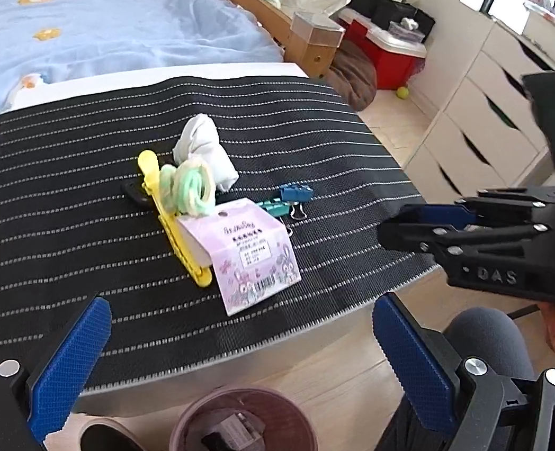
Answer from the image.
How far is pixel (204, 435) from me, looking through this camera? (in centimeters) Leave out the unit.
51.0
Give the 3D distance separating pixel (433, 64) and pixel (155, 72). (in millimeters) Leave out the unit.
1573
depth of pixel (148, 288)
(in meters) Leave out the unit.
0.203
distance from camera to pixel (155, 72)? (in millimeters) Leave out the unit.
348
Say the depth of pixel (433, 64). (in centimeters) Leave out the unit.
140.5
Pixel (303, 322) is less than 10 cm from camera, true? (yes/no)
no
